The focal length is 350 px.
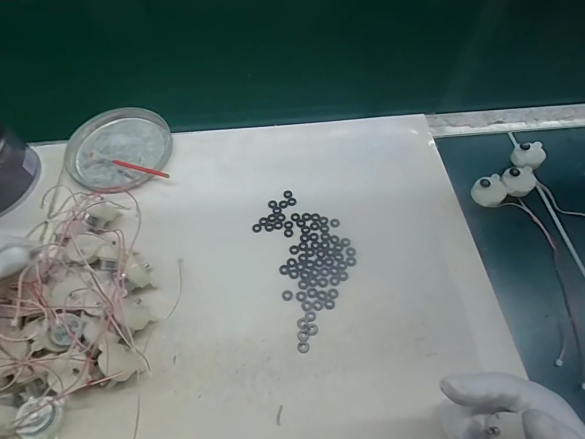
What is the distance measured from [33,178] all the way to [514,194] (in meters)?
0.57

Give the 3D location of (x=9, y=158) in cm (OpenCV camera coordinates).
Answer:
(-32.3, -7.0, 39.4)

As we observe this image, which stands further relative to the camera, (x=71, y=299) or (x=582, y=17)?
(x=582, y=17)

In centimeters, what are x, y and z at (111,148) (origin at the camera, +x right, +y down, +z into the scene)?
(-23.6, -9.3, 45.1)

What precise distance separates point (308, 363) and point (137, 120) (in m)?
0.39

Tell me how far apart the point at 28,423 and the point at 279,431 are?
0.652 ft

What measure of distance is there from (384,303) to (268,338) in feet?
0.39

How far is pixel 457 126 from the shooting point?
447 millimetres

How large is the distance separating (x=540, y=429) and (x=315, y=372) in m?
0.17

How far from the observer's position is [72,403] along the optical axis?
30.4cm

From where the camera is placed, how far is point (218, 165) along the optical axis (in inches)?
17.16

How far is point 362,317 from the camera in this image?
334 mm

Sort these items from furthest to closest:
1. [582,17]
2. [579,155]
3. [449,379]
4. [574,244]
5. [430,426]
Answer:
[582,17], [579,155], [574,244], [430,426], [449,379]

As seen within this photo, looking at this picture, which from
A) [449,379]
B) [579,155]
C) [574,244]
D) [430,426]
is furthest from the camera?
[579,155]

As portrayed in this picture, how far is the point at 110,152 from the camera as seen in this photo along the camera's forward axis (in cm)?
44.7

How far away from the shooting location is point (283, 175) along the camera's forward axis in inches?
16.67

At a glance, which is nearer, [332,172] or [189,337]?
[189,337]

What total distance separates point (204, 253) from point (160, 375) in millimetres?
123

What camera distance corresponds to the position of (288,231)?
0.38 m

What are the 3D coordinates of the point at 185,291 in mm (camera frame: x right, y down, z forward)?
(-110, 74, 353)

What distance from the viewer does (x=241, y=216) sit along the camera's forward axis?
0.39 m

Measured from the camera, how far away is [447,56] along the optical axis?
0.94 m

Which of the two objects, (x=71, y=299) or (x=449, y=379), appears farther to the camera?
(x=71, y=299)
